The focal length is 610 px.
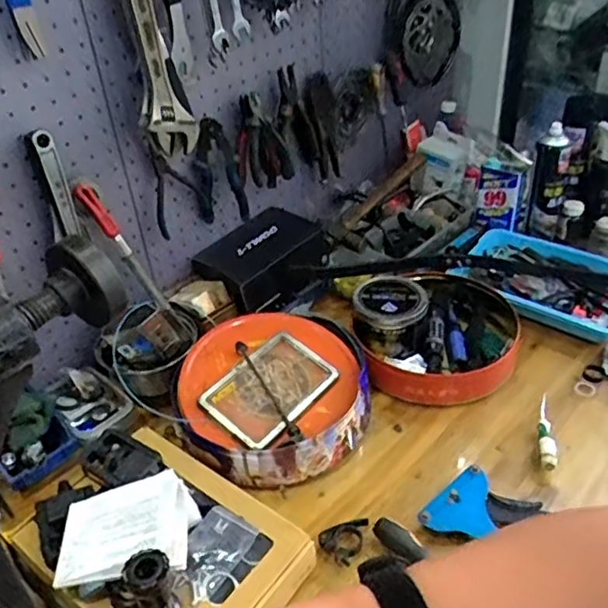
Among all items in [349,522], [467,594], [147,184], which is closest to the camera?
[467,594]

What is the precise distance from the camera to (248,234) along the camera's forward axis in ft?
3.62

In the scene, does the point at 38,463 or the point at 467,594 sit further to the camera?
the point at 38,463

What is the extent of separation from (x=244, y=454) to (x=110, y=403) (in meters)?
0.29

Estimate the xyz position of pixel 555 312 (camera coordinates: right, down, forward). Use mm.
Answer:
(457, 16, 1113)

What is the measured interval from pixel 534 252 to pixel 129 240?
0.82 m

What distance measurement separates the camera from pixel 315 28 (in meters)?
1.06

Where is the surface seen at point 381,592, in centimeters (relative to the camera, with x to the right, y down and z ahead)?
(3.7, 13.8, 29.4)

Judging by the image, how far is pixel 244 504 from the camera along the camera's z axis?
2.529 feet

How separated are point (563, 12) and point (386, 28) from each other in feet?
1.02

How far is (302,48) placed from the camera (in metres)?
1.07

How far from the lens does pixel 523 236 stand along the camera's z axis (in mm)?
1299

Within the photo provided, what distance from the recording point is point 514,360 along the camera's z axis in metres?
1.03

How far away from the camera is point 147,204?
99.3 centimetres

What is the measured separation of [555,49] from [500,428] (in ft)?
2.52

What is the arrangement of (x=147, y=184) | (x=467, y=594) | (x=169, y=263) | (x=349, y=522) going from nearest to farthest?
(x=467, y=594), (x=349, y=522), (x=147, y=184), (x=169, y=263)

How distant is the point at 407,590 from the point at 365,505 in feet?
1.82

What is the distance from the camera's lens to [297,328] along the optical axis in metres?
0.99

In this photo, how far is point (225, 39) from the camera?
914 mm

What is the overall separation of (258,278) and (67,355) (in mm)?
348

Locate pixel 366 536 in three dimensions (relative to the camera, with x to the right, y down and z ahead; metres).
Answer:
(0.081, 0.300, 0.791)

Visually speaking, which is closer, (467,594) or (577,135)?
(467,594)

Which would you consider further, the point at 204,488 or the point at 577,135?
the point at 577,135
